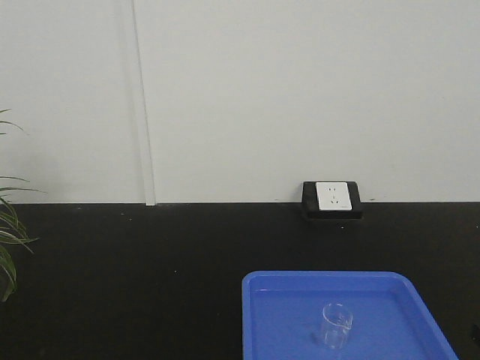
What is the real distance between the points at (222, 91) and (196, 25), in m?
0.166
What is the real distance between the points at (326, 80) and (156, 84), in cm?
42.8
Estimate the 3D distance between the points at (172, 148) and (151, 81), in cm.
18.1
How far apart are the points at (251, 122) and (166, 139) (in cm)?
23.2
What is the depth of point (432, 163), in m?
1.024
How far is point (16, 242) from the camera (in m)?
0.872
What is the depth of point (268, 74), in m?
0.918
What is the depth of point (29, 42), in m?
0.879
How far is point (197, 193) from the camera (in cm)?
105.7
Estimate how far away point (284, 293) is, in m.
0.741
